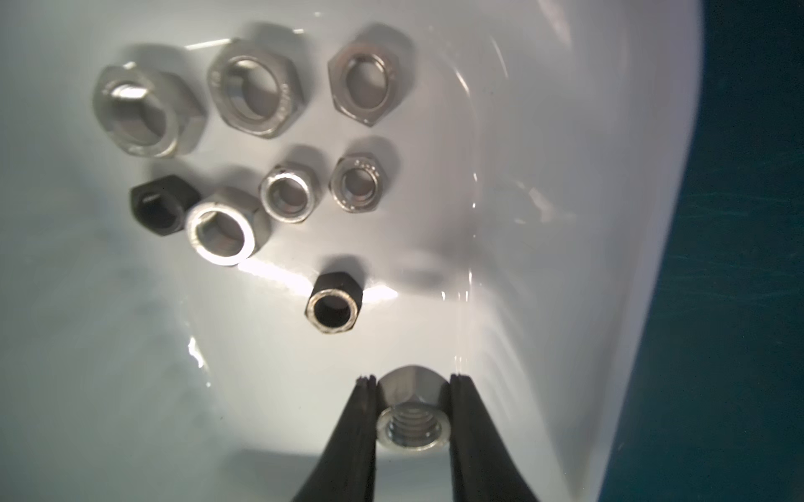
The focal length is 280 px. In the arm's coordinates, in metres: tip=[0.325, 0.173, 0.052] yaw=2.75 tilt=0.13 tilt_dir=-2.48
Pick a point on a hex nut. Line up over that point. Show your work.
Hex nut: at (336, 297)
Going straight down, the gripper lands at: (401, 405)
Offset right in the picture: about -0.024 m
Offset up in the picture: about 0.022 m
Picture right, in the arm's axes = (cos(yaw), sin(yaw)) = (cos(2.75), sin(2.75)) = (-0.924, 0.382)
Picture up, in the arm's axes = (-sin(yaw), cos(yaw)) = (-0.382, -0.924)
Move = offset right * picture right + offset up * picture up = -0.024 * (-0.924, 0.382) + 0.022 * (-0.382, -0.924) = (0.014, -0.029) m
New position = tip + move = (0.325, 0.173) + (0.014, -0.029) = (0.339, 0.144) m
Length of the move = sqrt(0.014^2 + (-0.029)^2) = 0.032 m
Lined up before moving (within 0.02 m)? 0.032 >= 0.02, so no
